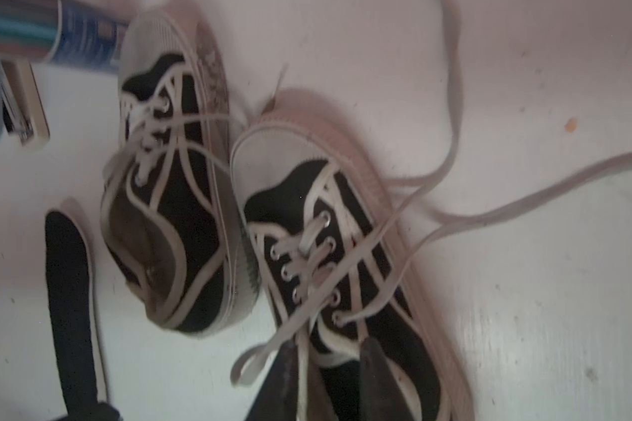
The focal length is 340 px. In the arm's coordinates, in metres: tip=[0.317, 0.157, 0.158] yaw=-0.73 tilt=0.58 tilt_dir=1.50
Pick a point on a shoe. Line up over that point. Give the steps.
Shoe: pixel (175, 239)
Going straight down, the gripper lands at: (415, 243)
Offset right in the image ≈ -0.149 m
Offset up in the image ≈ 0.003 m
Image right, in the arm's axes = (cos(yaw), sin(yaw)) = (cos(-0.73), sin(-0.73)) = (0.745, -0.667)
Image up, in the arm's axes = (-sin(yaw), cos(yaw)) = (0.667, 0.745)
Move = offset right × image right + offset up × image up = -0.149 × (0.745, -0.667) + 0.003 × (0.667, 0.745) = (-0.109, 0.102) m
Target = tip + move = (0.317, 0.157) + (-0.109, 0.102) = (0.208, 0.259) m
Distance to move = √((-0.109)² + 0.102²) = 0.149 m
Lined up before the move (within 0.02 m)? 0.149 ≥ 0.02, so no
